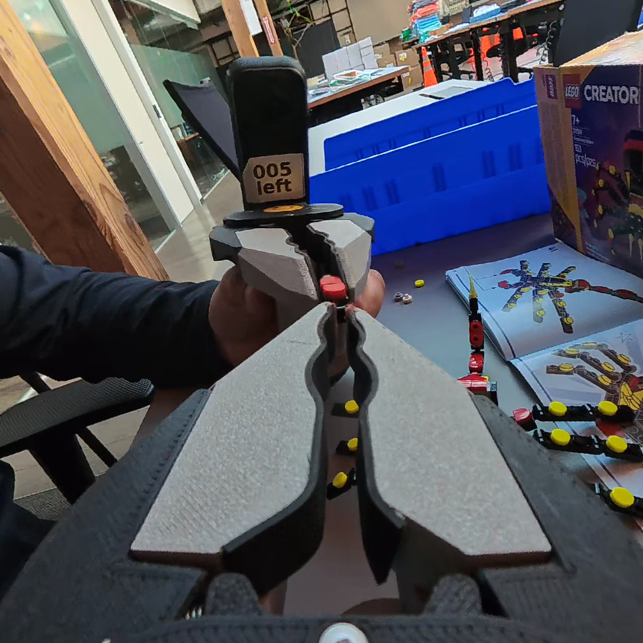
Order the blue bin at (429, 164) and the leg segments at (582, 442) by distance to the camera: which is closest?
the leg segments
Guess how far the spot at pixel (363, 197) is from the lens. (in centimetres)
44.8 cm
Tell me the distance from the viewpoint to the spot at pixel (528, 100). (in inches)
21.9 in
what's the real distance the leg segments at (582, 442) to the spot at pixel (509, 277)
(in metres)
0.180 m
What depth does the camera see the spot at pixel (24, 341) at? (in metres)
0.389 m
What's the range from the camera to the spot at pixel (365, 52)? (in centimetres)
360.9 cm
